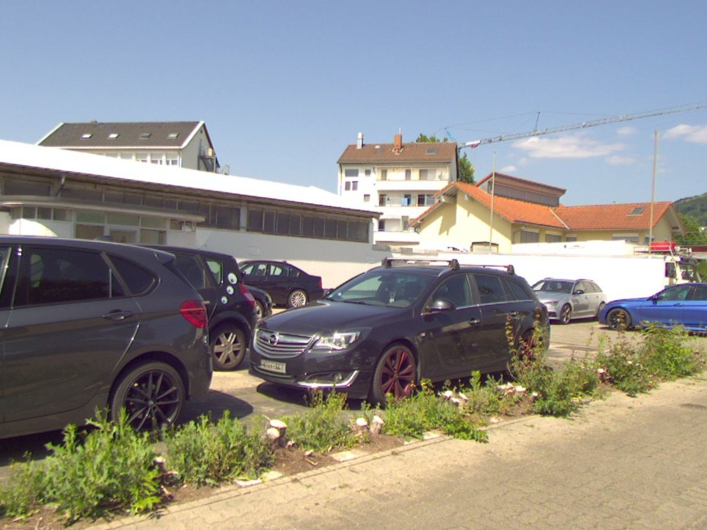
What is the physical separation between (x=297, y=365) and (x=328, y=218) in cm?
1846

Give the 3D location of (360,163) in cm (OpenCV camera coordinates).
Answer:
(71, -1120, 7276)

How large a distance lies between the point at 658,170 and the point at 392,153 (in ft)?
168

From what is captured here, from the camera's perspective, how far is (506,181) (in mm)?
53417

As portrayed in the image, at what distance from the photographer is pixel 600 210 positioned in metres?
53.6

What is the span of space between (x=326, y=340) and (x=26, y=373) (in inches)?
118

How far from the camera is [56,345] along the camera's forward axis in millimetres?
4290

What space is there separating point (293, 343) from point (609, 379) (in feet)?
13.1

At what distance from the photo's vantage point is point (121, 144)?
247ft

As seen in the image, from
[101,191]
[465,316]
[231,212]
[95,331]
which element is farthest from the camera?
[231,212]

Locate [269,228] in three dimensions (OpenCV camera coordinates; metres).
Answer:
(-3.05, -1.26, 22.45)

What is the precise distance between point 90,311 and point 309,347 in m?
2.36

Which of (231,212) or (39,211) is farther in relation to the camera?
(231,212)

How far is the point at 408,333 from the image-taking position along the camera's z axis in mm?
6703

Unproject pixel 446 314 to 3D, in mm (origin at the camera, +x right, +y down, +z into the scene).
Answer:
(1039, 542, 7288)

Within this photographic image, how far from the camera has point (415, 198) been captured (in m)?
71.3

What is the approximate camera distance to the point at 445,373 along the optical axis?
7238mm

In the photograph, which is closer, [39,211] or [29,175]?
[39,211]

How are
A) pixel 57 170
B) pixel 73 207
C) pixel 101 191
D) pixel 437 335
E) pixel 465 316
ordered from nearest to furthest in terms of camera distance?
1. pixel 437 335
2. pixel 465 316
3. pixel 73 207
4. pixel 57 170
5. pixel 101 191

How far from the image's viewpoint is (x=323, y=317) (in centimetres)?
662

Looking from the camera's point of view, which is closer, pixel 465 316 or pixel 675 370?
pixel 465 316

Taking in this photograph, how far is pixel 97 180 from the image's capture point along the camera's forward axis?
58.7 ft

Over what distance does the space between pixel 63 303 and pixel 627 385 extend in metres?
6.30
